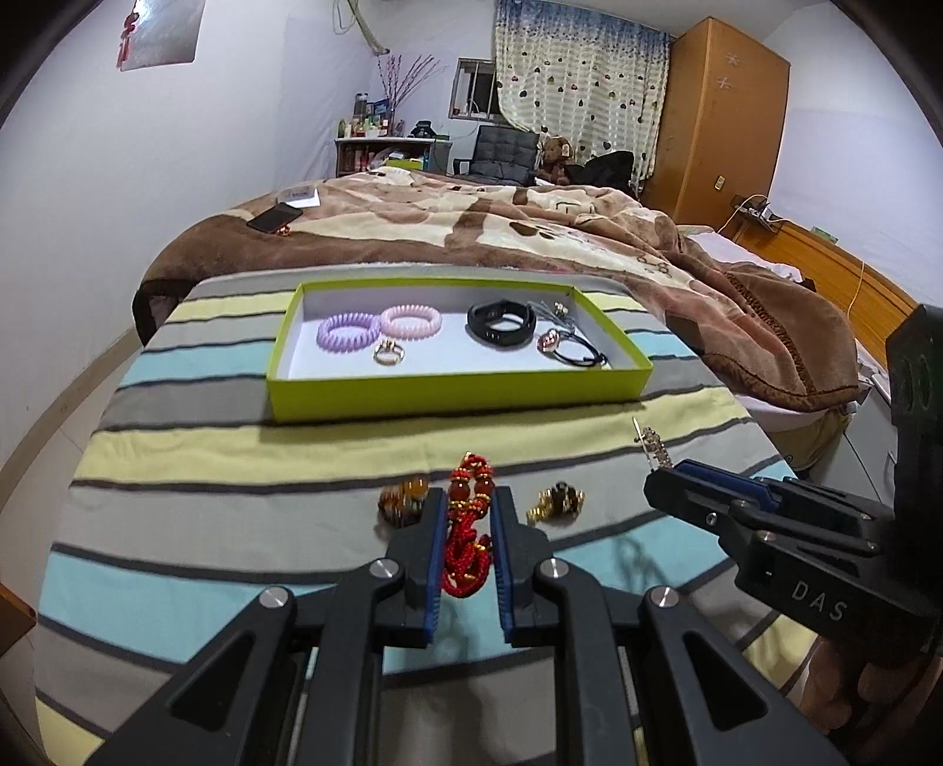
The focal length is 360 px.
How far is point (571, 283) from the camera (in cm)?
45.6
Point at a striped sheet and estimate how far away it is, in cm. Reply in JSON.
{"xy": [194, 504], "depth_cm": 15.4}
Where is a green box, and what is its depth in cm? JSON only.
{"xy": [375, 392], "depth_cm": 21.1}
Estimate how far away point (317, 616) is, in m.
0.06
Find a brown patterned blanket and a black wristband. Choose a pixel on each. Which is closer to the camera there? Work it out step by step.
Brown patterned blanket: pixel (774, 339), depth ≈ 59.3 cm
Black wristband: pixel (482, 314), depth ≈ 32.6 cm
Compare the depths: 32.6 < 59.3
Closer: black wristband
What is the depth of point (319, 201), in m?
0.83
